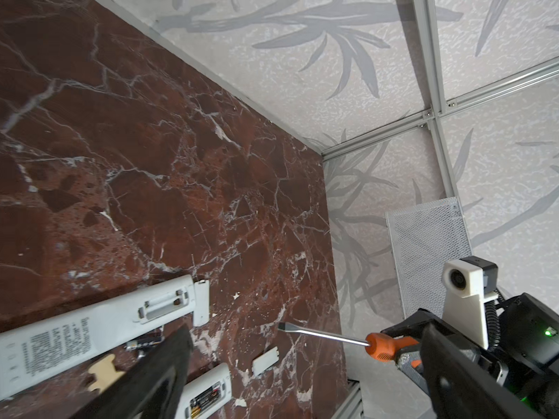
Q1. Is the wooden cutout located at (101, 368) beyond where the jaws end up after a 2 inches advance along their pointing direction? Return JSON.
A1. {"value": true}

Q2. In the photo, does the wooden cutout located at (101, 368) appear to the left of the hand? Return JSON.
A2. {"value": true}

